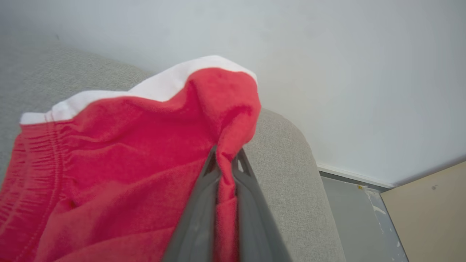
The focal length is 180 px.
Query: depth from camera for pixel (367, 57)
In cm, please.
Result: ~35.7 centimetres.
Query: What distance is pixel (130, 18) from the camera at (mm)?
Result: ~312 millimetres.
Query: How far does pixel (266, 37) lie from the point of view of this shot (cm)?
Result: ~33.6 centimetres.
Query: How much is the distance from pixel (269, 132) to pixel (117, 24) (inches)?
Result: ~13.5 inches.
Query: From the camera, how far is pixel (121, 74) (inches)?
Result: ~9.5 inches.
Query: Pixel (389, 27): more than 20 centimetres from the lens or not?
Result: Yes.
